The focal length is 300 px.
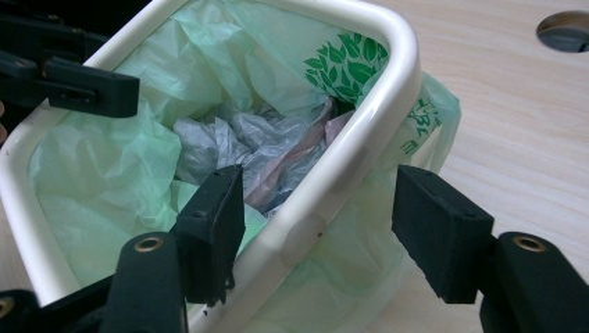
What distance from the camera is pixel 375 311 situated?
195 millimetres

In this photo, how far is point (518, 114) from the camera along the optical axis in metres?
0.23

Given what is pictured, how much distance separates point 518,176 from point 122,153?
261 mm

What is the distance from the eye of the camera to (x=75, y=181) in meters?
0.16

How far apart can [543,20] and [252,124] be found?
0.28 m

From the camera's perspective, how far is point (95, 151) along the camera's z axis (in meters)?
0.17

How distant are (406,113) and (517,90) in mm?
191

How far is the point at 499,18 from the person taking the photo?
0.912 feet

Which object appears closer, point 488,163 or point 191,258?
point 191,258

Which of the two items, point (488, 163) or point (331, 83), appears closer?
point (331, 83)

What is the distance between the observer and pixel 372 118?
10.4cm

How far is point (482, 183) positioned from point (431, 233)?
0.17 metres

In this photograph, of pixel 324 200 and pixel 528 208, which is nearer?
pixel 324 200

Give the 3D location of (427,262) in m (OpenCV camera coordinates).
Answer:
(0.036, 0.026, 0.080)

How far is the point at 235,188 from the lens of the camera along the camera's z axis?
0.284 feet

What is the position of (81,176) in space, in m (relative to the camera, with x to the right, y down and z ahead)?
(-0.116, 0.005, 0.164)

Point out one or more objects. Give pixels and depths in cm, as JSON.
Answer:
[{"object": "wooden table", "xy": [528, 131], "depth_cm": 22.3}, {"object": "crumpled waste", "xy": [236, 149], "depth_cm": 19.5}]

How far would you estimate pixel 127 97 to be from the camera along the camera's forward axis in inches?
6.14
